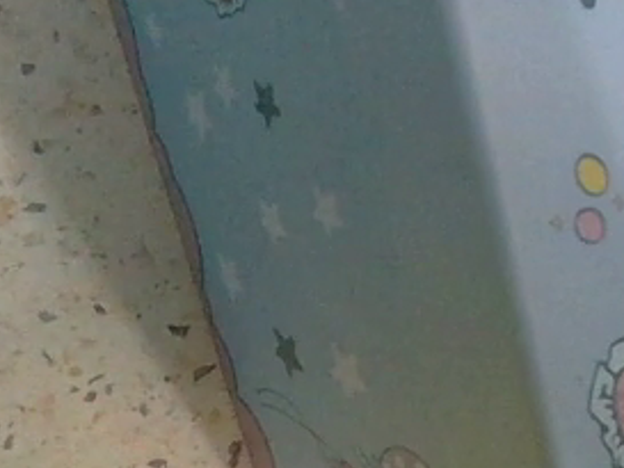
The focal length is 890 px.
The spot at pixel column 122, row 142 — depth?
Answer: 130 millimeters
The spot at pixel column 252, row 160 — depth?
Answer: 102 millimeters
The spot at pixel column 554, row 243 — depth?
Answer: 70 millimeters
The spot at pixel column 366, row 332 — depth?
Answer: 92 millimeters
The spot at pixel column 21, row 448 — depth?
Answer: 125 millimeters
